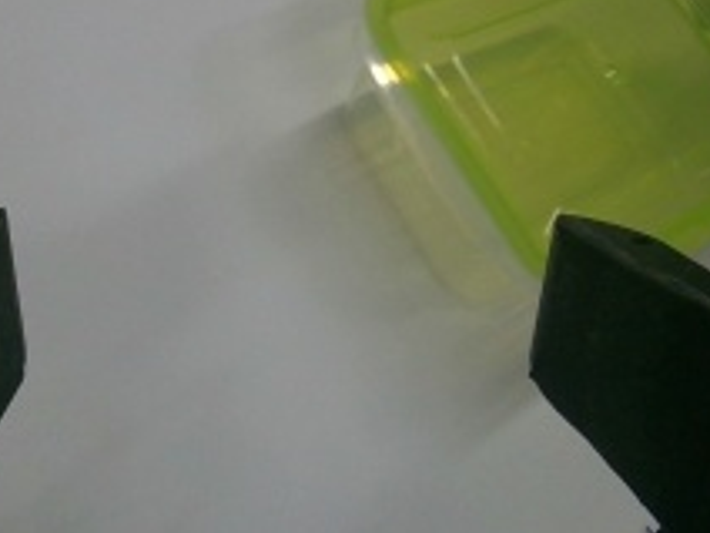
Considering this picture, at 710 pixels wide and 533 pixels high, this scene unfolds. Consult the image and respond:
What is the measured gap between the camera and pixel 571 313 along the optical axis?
0.10m

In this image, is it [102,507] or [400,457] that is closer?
[102,507]

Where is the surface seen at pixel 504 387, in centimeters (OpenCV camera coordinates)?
(4.5, 3.7, 23.5)

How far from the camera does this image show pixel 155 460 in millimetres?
178

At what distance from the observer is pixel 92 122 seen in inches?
8.13

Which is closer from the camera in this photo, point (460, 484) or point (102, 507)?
point (102, 507)

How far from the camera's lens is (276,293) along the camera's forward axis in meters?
0.21

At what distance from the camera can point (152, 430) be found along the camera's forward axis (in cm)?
18.1

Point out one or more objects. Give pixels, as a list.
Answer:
- yellow-green translucent container (604, 75)

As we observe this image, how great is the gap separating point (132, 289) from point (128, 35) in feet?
0.28

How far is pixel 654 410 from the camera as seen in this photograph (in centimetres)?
9.1

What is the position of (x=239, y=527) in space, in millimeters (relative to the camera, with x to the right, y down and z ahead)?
(-29, 66, 182)

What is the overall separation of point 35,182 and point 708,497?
0.17m

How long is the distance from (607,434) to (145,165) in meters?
0.15

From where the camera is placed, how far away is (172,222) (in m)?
0.20

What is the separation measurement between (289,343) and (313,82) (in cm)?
9.4

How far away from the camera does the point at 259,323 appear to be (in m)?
0.21
